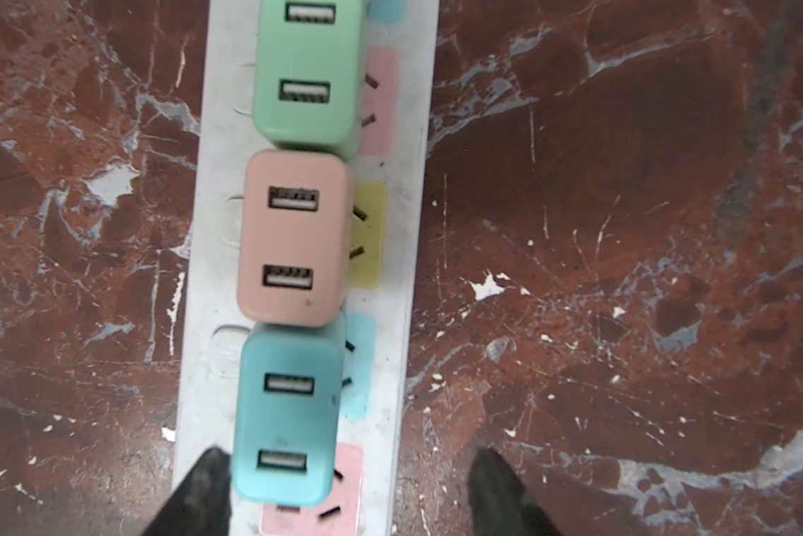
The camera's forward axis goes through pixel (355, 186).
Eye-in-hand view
### Hey, could you tell me where the teal plug sits relative to the gripper camera? Give me x, y, z in m, with the axes defined as x right, y up, z forward.
[-0.014, -0.051, 0.119]

